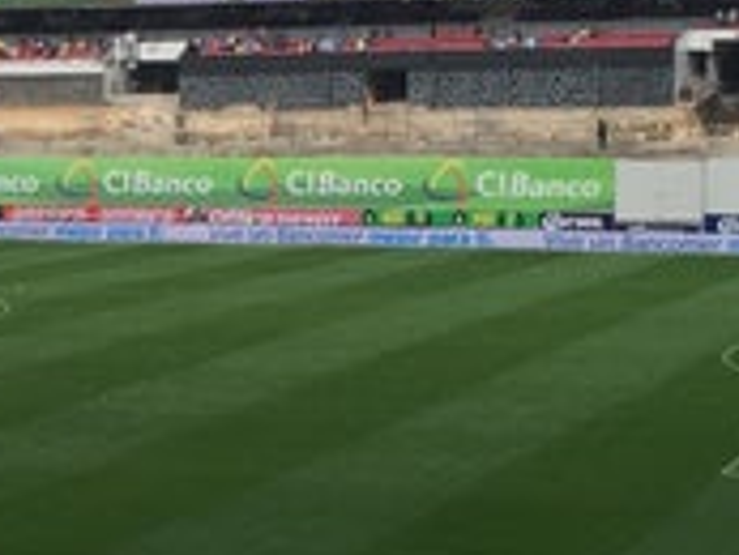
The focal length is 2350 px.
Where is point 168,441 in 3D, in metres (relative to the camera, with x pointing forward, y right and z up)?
(34.48, -2.90, -2.40)

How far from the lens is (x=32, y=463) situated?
3274 cm

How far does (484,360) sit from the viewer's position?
1717 inches

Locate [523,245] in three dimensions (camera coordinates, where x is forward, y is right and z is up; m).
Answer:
(69.69, 4.30, 0.91)

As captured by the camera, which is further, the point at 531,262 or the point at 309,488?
the point at 531,262

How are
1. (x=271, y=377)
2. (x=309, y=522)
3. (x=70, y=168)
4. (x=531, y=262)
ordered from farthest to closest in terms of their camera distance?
(x=70, y=168)
(x=531, y=262)
(x=271, y=377)
(x=309, y=522)

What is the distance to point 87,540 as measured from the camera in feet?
92.3

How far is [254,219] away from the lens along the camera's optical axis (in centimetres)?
7521

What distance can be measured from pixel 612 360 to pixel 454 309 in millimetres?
8762

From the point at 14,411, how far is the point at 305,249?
3236 cm

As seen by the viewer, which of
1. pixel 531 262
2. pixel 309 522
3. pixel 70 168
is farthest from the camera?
pixel 70 168

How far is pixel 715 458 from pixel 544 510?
14.9 feet

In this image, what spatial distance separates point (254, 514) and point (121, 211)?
4829cm

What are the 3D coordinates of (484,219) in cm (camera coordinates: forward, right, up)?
(7361, 340, 174)

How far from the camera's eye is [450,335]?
156 ft

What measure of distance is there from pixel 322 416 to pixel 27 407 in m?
4.70

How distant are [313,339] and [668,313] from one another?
29.1ft

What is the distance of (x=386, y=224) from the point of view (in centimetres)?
7420

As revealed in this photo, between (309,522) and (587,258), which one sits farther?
(587,258)

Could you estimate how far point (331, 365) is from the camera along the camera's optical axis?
42.7 meters

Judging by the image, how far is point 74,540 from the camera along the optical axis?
28098mm

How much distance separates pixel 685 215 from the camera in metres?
72.1
